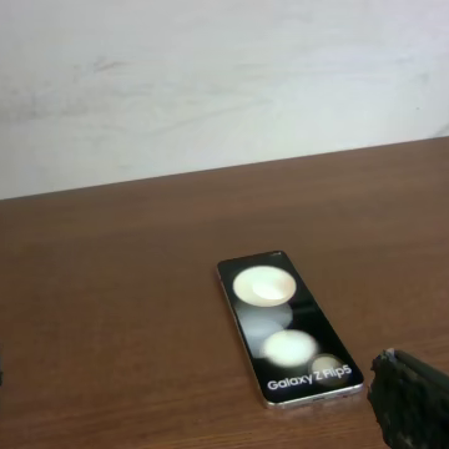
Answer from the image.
Prompt: Tell me the distance between the camera and the phone at pixel (306, 368). No need to be exact.
Response: 0.29 m

Prompt: gripper aperture needed for the phone at pixel (306, 368)? No need to be exact.
Response: 0.07 m

